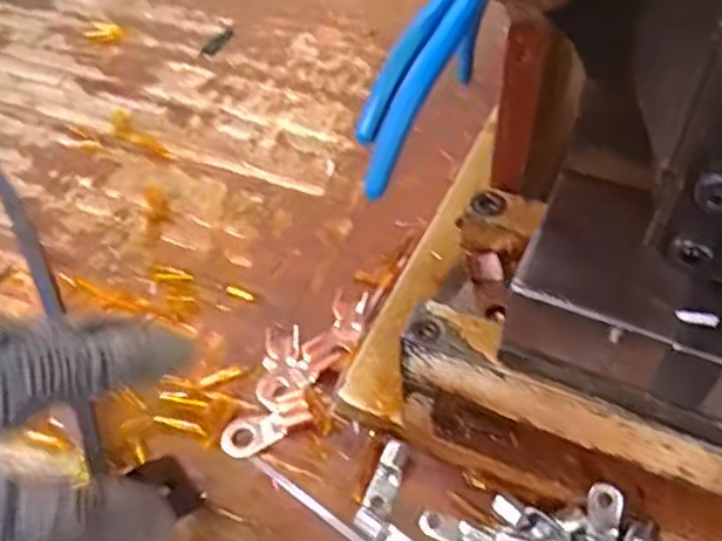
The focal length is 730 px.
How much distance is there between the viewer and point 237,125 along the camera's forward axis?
0.475 meters

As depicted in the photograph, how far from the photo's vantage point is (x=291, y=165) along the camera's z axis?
0.449 metres

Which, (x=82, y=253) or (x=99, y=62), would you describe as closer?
(x=82, y=253)

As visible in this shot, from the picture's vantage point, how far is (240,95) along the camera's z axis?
1.624ft

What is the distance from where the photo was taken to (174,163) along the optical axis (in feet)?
1.487

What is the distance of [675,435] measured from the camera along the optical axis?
0.775ft

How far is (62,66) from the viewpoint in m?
0.525

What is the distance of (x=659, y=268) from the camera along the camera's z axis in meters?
0.225

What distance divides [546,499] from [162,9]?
0.461 m

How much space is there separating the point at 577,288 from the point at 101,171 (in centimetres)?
32.9

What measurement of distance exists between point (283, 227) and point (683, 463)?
24.9cm

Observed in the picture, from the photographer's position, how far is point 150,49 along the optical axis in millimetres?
531

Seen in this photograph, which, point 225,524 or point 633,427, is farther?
point 225,524

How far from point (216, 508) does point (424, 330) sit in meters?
0.127

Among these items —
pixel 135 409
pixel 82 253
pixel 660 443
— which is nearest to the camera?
pixel 660 443

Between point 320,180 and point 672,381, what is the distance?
262 mm

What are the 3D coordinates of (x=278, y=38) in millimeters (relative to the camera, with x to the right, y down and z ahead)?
(-61, -171, 534)

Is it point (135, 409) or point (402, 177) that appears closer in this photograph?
point (135, 409)

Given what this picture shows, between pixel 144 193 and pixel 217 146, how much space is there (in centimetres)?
5.8

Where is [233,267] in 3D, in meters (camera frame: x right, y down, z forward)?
(-0.070, -0.002, 0.400)

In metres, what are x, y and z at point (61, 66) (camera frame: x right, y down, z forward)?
(-0.216, -0.148, 0.525)

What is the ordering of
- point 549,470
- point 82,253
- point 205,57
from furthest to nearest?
point 205,57 > point 82,253 > point 549,470

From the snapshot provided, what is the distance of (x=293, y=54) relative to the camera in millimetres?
522
